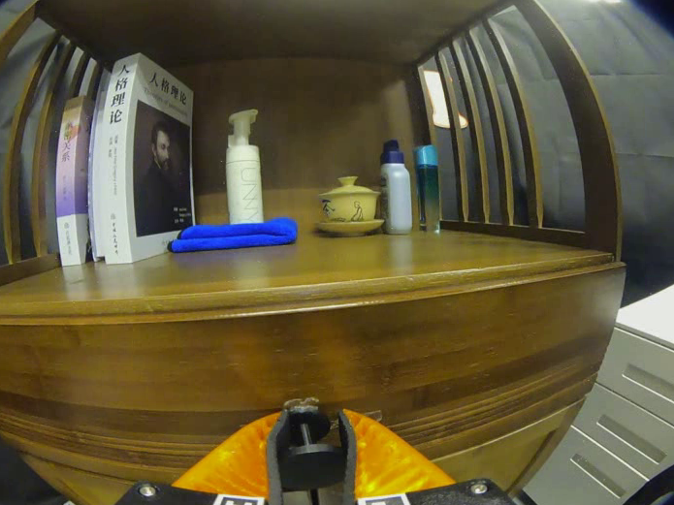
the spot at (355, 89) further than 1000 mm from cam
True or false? False.
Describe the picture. A gripper faces a wooden shelf holding books, a white pump bottle, a folded blue cloth, a lidded cup on a saucer and two other bottles.
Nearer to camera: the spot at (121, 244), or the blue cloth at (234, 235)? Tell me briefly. It looks like the spot at (121, 244) is nearer.
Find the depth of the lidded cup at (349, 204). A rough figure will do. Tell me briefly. Its depth is about 378 mm.
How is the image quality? Fairly clear, with wide-angle distortion.
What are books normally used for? They are normally used for reading.
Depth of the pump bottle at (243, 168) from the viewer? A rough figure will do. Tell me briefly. It's 365 mm away.
